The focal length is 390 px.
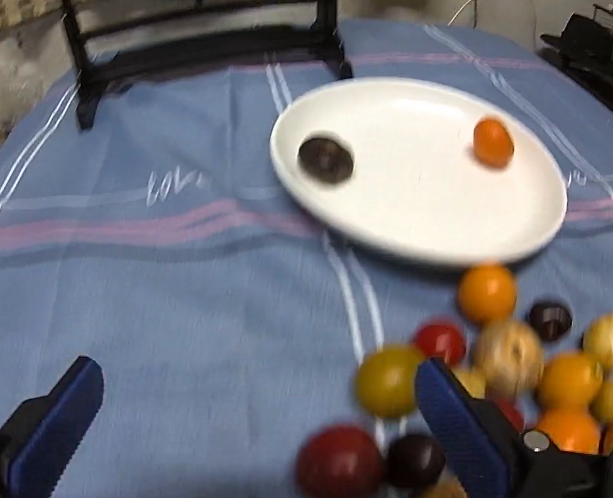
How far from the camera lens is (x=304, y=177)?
30.0 cm

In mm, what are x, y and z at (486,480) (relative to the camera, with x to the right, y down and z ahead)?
(42, 51, 68)

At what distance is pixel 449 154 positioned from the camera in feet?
1.120

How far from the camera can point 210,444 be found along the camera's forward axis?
0.174m

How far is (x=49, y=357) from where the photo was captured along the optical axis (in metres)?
0.198

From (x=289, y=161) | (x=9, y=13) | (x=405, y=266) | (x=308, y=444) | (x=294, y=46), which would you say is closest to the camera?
(x=308, y=444)

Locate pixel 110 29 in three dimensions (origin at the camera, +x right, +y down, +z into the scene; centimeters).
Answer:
(-24.3, -28.6, 39.3)

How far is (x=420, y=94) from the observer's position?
0.381m

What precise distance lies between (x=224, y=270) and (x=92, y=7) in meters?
1.097

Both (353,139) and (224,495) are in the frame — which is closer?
(224,495)

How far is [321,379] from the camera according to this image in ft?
0.661

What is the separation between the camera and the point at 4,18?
0.699m

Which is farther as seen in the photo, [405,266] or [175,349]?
[405,266]

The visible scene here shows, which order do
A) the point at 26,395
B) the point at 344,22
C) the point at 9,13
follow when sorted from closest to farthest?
the point at 26,395
the point at 344,22
the point at 9,13

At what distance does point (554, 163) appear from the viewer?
0.294 m

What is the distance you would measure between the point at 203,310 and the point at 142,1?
1077 mm

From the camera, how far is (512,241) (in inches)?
10.31

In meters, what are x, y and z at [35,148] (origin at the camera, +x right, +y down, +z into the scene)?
(-0.310, -0.119, 0.357)

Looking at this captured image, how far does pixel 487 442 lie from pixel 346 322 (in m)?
0.154

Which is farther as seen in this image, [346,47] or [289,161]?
[346,47]

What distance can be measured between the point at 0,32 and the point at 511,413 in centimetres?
145.1

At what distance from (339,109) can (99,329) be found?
29.2 centimetres

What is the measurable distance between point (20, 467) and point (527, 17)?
160.0cm
